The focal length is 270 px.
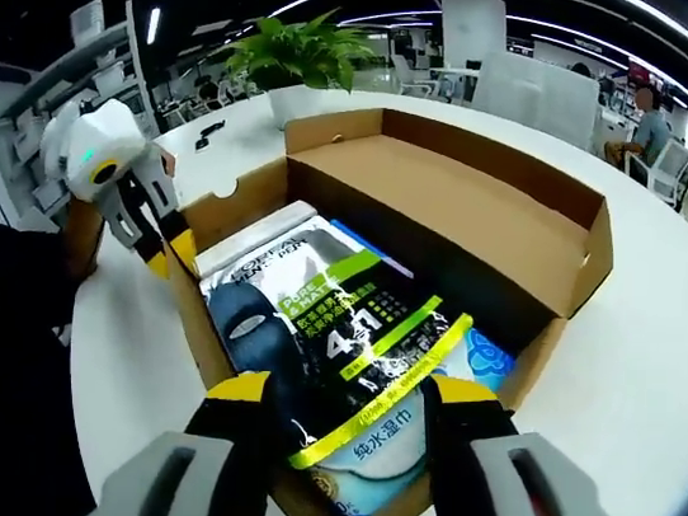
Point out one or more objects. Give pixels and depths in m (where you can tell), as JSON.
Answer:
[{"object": "dark wipes pack", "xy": [339, 341], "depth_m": 0.141}, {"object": "round white counter", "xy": [663, 366]}, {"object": "box lid", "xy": [447, 207], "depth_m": 0.188}, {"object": "potted plant", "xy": [295, 55], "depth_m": 0.496}]

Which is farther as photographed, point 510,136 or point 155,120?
point 155,120

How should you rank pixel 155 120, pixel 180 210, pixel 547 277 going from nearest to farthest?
pixel 547 277 < pixel 180 210 < pixel 155 120

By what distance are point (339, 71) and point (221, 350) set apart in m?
0.667

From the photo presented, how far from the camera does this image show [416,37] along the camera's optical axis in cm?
368.8

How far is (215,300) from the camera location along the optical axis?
176mm

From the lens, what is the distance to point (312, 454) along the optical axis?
3.66 inches

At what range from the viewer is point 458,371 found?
0.121 metres

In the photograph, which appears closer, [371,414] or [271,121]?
[371,414]

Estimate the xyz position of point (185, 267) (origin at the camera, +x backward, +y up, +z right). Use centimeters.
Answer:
(-21.4, -0.9, -14.4)

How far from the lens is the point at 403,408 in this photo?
0.364 ft

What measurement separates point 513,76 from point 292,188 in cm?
91.9

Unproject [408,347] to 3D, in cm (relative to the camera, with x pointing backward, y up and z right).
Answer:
(-13.2, -4.7, 3.4)

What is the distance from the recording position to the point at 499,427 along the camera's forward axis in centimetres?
6.1

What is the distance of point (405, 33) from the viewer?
3711mm

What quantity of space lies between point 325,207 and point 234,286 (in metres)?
0.116

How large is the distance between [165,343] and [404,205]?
265mm

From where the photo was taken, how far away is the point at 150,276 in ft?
0.987
